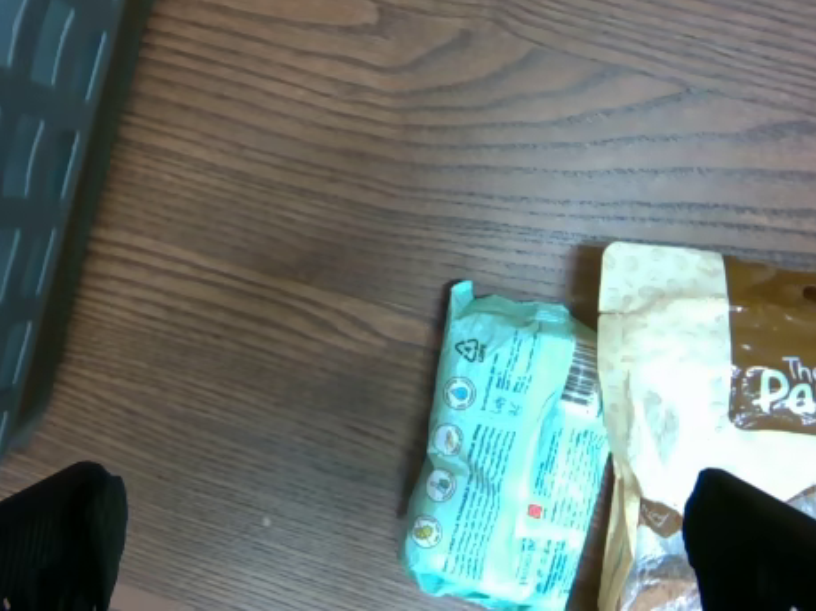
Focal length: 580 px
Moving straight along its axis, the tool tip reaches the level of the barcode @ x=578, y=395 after 11.5 cm.
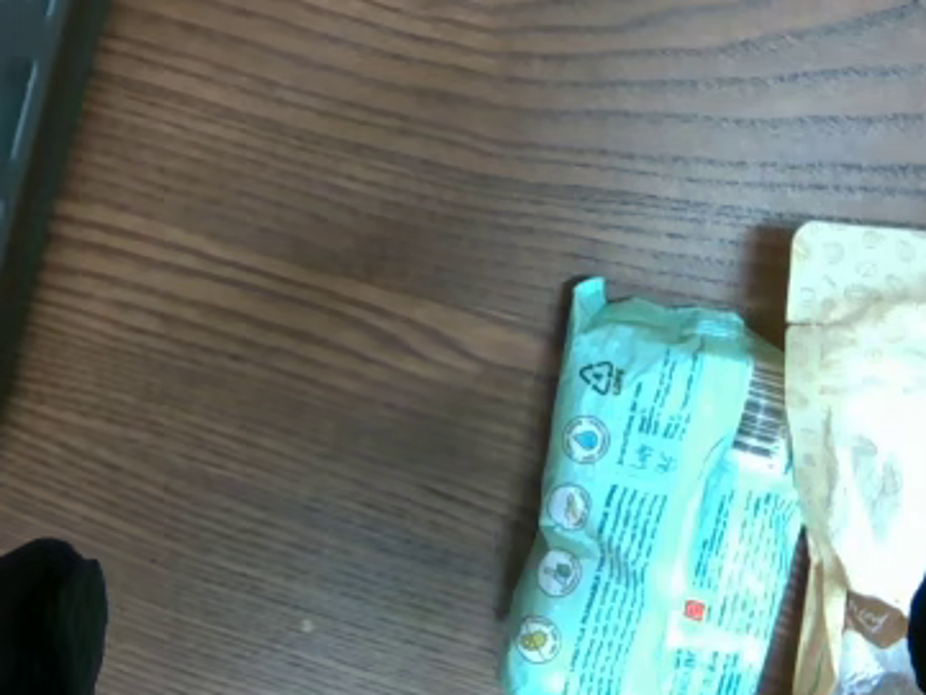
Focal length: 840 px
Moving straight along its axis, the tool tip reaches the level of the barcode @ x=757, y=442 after 11.5 cm.
